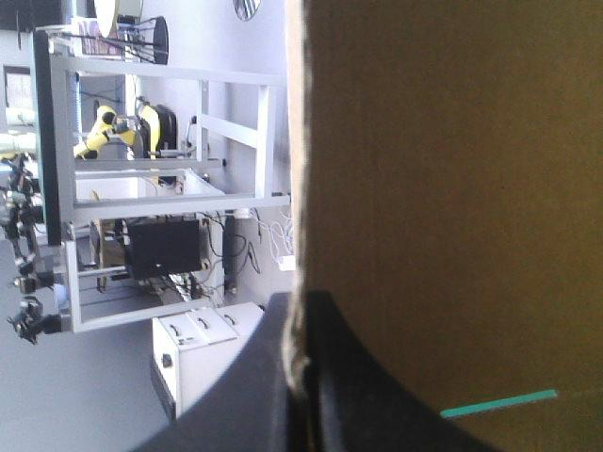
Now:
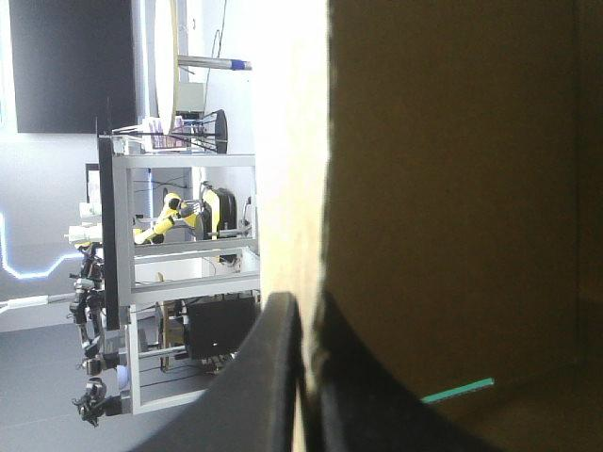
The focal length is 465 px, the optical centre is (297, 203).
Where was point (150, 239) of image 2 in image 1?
[82, 155]
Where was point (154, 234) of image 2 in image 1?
[87, 149]
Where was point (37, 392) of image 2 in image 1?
out of view
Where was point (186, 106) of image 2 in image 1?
[122, 9]
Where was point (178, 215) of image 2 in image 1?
[113, 130]
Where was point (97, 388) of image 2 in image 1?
[33, 306]
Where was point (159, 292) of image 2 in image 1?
[101, 209]
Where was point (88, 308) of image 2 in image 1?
[20, 223]
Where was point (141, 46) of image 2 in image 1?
out of view
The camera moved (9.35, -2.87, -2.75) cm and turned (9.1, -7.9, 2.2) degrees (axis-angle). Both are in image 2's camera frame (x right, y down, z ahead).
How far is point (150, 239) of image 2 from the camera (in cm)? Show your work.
Same point in image 1: (82, 155)
Lens distortion: small
With the camera's turn undone = (82, 155) rotated by (-9.1, 7.9, -2.2) degrees = (156, 236)
Disparity in x = 156 − 150 = 6 px, too small to triangulate
Estimated depth ≈ 544.9 cm
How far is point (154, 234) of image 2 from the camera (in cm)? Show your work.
Same point in image 1: (87, 149)
Lens distortion: small
With the camera's turn undone = (87, 149) rotated by (-9.1, 7.9, -2.2) degrees = (160, 231)
Disparity in x = 160 − 154 = 6 px, too small to triangulate
Estimated depth ≈ 547.5 cm
